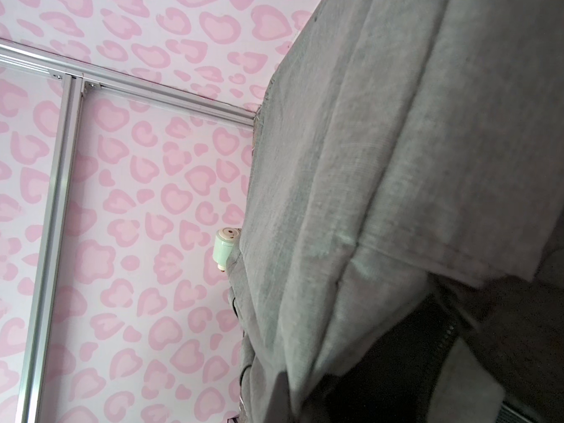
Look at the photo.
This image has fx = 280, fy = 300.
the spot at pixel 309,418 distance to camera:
69 millimetres
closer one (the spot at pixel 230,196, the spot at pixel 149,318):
The spot at pixel 149,318
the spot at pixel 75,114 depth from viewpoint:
626 millimetres
